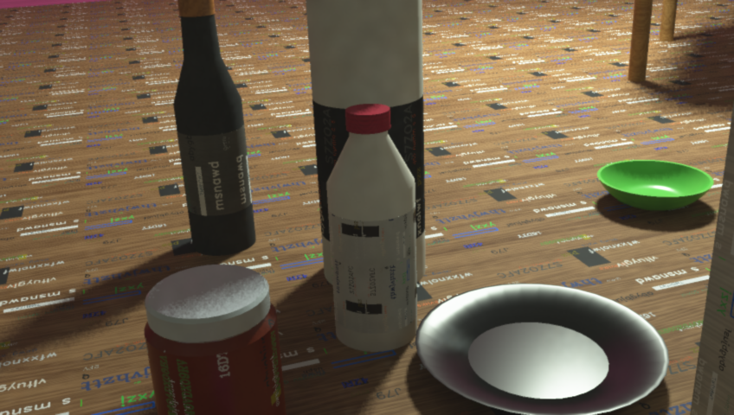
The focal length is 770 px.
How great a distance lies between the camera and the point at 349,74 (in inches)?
22.26

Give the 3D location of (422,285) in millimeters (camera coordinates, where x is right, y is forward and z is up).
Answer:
(46, 641, -65)

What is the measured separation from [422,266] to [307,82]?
78.4cm

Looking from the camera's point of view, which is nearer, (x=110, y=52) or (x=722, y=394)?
(x=722, y=394)

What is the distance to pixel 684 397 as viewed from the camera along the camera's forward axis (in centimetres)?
48.7

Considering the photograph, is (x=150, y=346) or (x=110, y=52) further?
(x=110, y=52)

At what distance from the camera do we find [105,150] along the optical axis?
1.034m

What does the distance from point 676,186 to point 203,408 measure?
580 millimetres

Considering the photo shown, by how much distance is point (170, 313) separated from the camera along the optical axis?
41.0cm

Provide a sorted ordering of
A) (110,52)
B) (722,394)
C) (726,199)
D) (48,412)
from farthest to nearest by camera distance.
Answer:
1. (110,52)
2. (48,412)
3. (722,394)
4. (726,199)

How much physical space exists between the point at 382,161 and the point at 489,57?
3.492 ft

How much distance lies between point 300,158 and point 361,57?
42.1cm

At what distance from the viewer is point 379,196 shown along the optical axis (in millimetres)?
507

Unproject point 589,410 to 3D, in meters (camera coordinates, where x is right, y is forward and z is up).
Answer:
(0.130, 0.452, -0.119)

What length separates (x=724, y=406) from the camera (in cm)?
42.0

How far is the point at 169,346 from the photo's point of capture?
412 millimetres

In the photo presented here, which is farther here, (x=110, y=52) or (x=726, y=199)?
(x=110, y=52)

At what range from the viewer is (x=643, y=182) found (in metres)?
0.822

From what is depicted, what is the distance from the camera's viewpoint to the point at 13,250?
2.433ft

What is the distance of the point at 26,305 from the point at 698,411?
51.0 cm

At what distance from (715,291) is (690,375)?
0.394 ft

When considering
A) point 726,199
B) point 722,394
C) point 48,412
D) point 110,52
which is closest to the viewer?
point 726,199

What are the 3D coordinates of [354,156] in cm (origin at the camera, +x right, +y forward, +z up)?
(-0.8, 51.2, 3.4)
